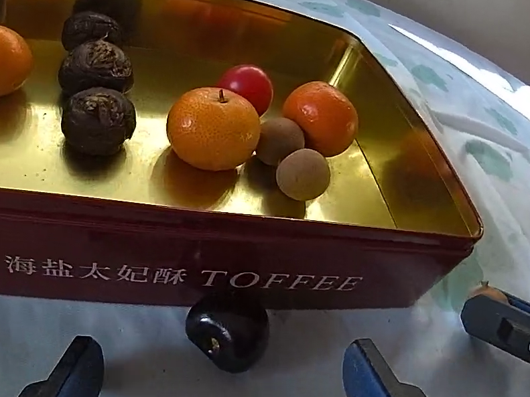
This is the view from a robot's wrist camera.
Tell which is farther away: the red tin or the red tomato.
Answer: the red tomato
The dark round fruit — how wide is it in reality? Use centimeters.
Answer: about 2.7cm
